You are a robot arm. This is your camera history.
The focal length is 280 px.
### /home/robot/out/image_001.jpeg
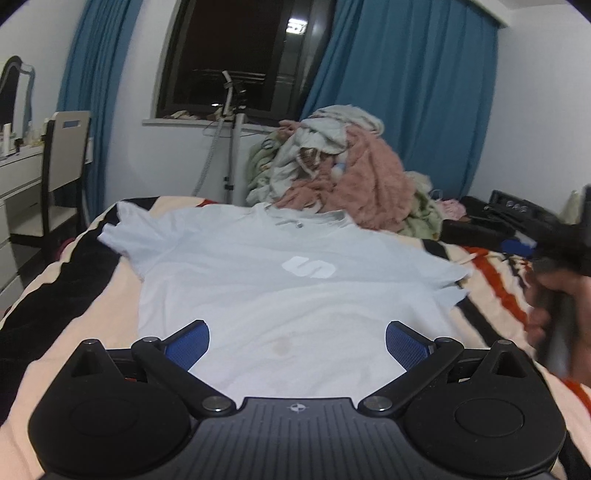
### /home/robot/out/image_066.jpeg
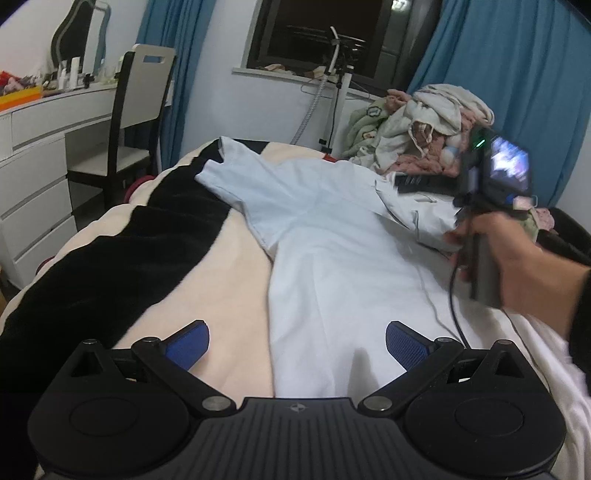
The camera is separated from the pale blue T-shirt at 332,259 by 0.27 meters.
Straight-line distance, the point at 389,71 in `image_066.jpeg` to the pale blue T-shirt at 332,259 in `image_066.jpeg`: 1.61 meters.
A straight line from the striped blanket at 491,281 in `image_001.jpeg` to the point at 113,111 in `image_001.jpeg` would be 2.10 meters long.
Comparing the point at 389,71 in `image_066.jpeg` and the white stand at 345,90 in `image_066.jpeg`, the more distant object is the point at 389,71 in `image_066.jpeg`.
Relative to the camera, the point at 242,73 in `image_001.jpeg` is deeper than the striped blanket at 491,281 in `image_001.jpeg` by 0.82 meters.
